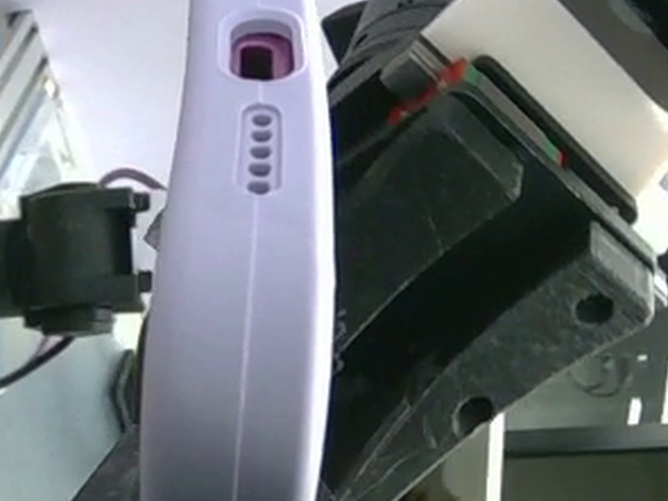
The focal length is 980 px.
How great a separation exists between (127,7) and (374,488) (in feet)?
2.291

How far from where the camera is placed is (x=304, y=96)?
0.087 metres

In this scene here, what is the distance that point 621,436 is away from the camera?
17.147 feet

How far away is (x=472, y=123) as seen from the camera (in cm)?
18.8

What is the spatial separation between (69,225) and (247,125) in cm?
50.2

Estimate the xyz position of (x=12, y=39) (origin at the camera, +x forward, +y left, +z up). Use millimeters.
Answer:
(790, 265, 173)

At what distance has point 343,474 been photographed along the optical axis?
0.677 feet

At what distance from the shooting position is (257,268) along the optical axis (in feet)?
0.236

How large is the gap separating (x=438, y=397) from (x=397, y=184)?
4.8 cm

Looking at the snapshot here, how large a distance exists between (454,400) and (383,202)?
47 mm

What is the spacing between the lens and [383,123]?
195 millimetres

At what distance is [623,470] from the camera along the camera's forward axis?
5.250 metres

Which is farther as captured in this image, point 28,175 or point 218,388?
point 28,175

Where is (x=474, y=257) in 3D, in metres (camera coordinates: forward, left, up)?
(0.210, -0.029, -0.002)

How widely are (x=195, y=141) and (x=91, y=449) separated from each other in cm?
84.8

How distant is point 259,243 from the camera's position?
0.073 metres

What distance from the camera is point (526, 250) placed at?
206 millimetres

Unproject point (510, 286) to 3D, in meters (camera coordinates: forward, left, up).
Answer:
(0.207, -0.036, -0.008)

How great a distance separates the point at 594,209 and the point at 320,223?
13.3 centimetres
